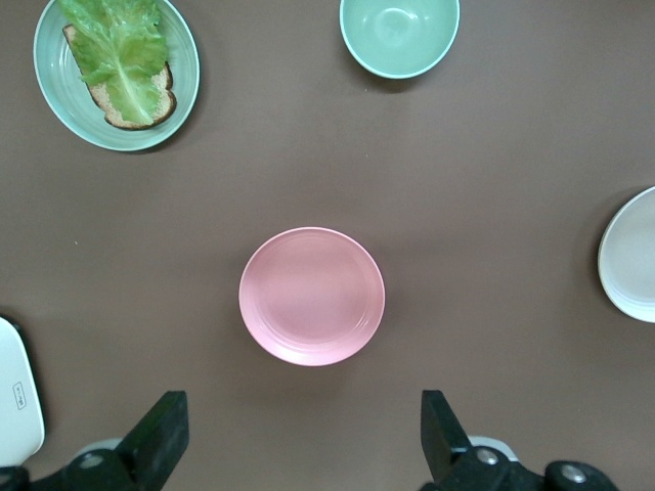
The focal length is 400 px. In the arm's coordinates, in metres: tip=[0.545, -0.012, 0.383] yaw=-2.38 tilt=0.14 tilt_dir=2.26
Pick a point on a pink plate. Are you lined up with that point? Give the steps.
Pink plate: at (312, 286)
Where the gripper would land: (325, 232)
Gap right in the image ≈ -0.021 m
Gap up in the image ≈ -0.080 m
Image right, in the arm's axes = (cos(yaw), sin(yaw)) = (cos(-2.38), sin(-2.38)) = (-0.724, -0.690)
Image up, in the arm's axes = (-sin(yaw), cos(yaw)) = (0.690, -0.724)
Move = gap right × image right + gap up × image up = -0.021 × (-0.724, -0.690) + (-0.080) × (0.690, -0.724) = (-0.040, 0.072) m
New position = tip + move = (0.545, -0.012) + (-0.040, 0.072) = (0.505, 0.060) m
Length of the move = √((-0.040)² + 0.072²) = 0.082 m
Lined up (within 0.02 m)? 0.082 ≥ 0.02, so no
